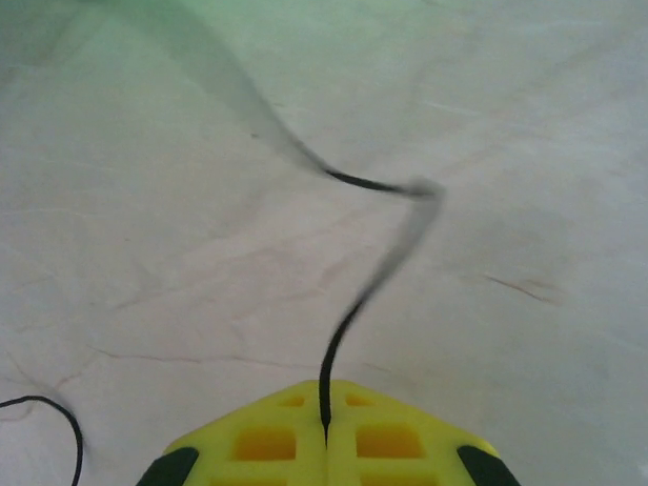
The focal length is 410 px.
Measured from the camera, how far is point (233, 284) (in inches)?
4.97

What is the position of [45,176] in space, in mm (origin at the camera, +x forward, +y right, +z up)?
(158, -108, 26)

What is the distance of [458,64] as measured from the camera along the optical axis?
0.340 ft

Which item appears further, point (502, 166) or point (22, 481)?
point (22, 481)

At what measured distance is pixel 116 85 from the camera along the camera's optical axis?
146 mm

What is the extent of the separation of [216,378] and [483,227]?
3.54 inches

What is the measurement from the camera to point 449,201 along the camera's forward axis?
104 millimetres

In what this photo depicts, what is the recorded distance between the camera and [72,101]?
15.4cm

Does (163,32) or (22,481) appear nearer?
(163,32)

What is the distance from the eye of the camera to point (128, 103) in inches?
5.64

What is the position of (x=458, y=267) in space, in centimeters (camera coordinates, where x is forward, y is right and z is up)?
(10.3, 3.3, -0.6)

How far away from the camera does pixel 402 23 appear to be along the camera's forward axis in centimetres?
10.9

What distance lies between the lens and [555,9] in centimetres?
9.6

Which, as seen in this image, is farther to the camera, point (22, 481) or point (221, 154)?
point (22, 481)

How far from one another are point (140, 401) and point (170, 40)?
12.2 cm

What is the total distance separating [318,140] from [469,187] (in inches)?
1.70

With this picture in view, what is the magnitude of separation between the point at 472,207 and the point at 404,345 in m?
0.04

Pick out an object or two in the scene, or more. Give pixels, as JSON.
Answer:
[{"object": "loose black strand", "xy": [79, 447]}]
